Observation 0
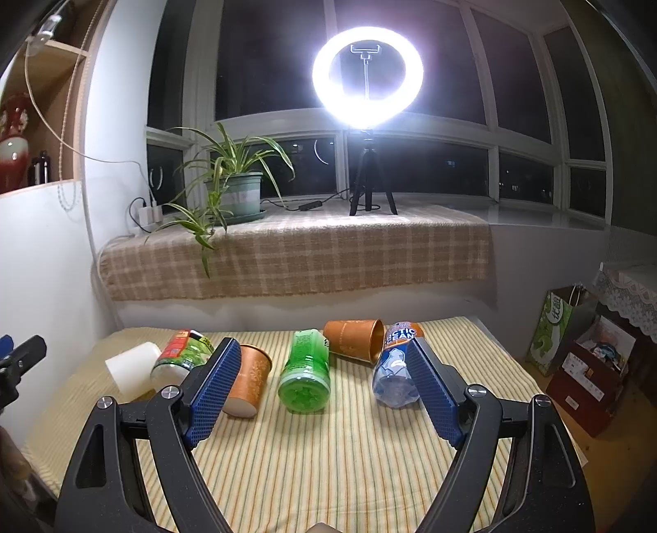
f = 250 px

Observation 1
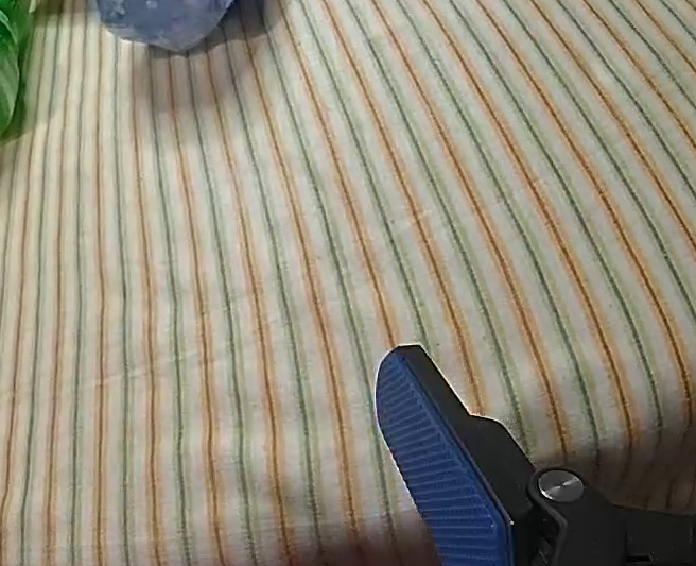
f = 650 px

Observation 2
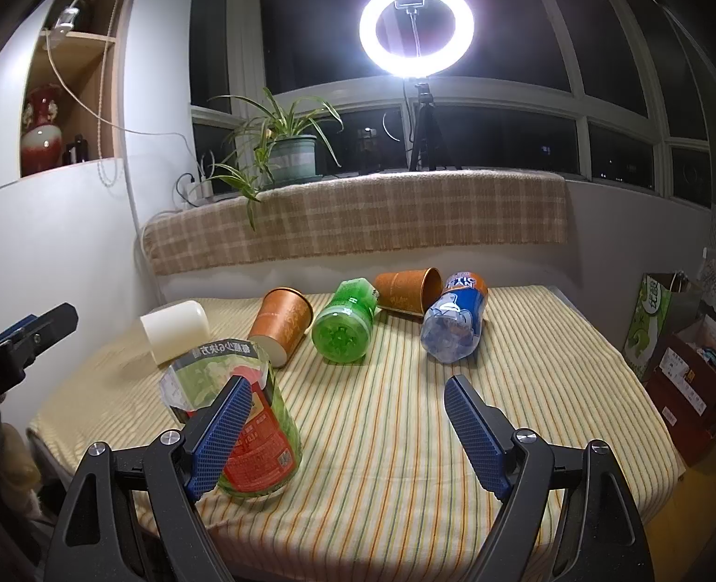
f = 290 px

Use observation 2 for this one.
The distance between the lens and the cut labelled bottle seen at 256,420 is 152 millimeters.
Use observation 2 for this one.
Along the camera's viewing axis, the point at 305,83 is 1027 millimeters out.
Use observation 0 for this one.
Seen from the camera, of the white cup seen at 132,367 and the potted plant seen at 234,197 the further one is the potted plant.
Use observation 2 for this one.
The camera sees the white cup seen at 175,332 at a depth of 335 millimeters.
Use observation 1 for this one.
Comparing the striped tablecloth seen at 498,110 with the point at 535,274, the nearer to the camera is the point at 535,274.
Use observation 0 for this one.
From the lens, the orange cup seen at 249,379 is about 283 millimeters away.
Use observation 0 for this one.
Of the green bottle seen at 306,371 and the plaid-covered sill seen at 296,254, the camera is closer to the green bottle.
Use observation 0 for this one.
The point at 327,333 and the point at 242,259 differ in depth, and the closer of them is the point at 327,333.
